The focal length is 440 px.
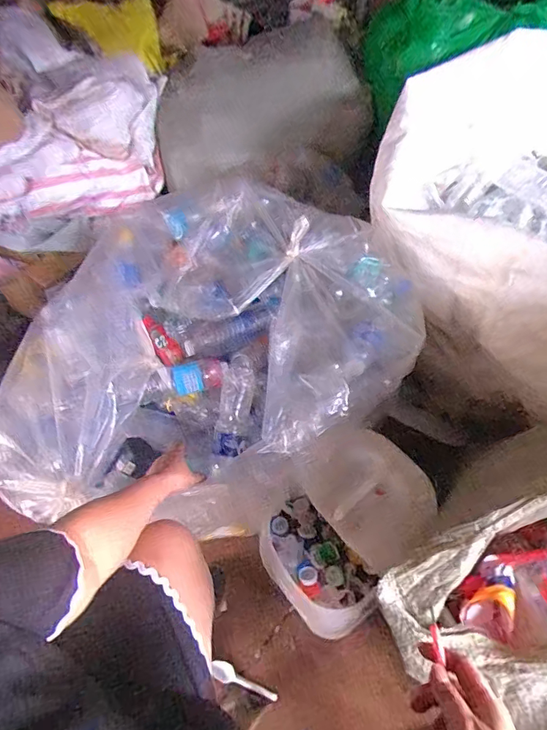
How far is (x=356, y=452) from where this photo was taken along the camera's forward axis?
0.744 meters

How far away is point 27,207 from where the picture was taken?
1.177 m

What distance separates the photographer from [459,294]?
843 mm

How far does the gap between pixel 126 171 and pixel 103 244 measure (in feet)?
1.509

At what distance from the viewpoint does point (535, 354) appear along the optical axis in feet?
2.650

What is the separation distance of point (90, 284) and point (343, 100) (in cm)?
102.9

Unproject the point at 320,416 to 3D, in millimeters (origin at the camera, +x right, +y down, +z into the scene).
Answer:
(78, 85, 718)

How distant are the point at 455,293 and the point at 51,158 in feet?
3.746

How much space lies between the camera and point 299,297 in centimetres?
81.7

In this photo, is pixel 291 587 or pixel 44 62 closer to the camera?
pixel 291 587

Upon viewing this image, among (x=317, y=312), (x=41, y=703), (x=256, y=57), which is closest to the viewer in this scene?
(x=41, y=703)

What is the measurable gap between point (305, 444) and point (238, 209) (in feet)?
1.696

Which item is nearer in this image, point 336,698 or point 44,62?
point 336,698

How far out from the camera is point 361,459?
740 millimetres

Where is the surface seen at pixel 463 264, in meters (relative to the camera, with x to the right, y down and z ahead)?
(0.346, -0.184, 0.800)

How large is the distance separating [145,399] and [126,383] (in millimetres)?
77

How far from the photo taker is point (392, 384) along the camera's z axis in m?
0.773

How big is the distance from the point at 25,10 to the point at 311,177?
36.29 inches

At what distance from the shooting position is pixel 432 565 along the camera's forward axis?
1.572 ft

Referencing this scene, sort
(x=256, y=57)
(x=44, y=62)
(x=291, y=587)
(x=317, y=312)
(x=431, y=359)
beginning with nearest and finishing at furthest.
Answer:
(x=291, y=587) < (x=317, y=312) < (x=431, y=359) < (x=44, y=62) < (x=256, y=57)

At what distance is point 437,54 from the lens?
1.286 metres

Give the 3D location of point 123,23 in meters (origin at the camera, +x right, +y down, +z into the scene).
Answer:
(-0.548, -1.250, 1.608)

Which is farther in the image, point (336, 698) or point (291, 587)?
point (336, 698)
